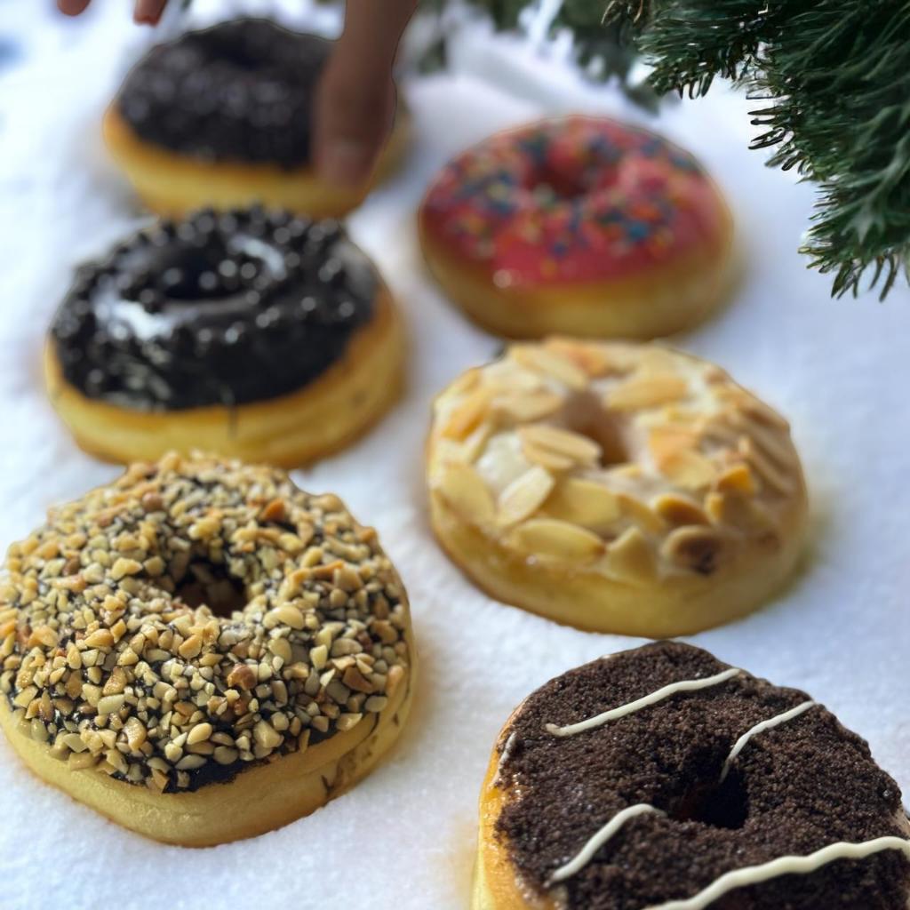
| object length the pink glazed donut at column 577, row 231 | 8.7 centimetres. |
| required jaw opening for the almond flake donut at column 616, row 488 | 9.2 centimetres. |
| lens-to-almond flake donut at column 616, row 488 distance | 44.2 centimetres. |
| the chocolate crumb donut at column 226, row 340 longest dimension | 9.0 centimetres. |
